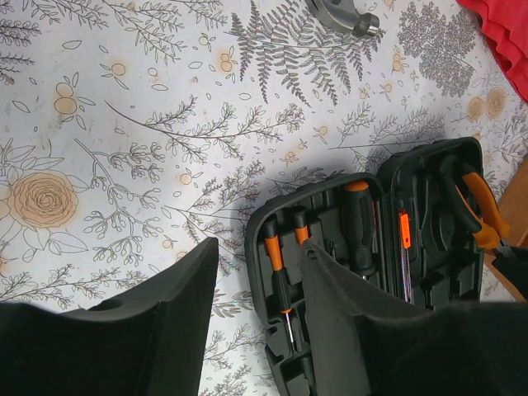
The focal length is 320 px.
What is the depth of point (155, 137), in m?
0.237
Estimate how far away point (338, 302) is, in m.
0.077
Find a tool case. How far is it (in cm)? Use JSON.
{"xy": [444, 253], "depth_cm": 40.3}
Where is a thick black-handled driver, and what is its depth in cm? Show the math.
Position in the image: (358, 223)
Endpoints: (342, 229), (374, 229)
Apparent span = 374 - 342 = 32 px
Physical span ≈ 2.9 cm
Depth = focal length · physical span / apparent span = 320 · 2.9 / 32 = 29.0 cm
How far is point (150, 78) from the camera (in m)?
0.227
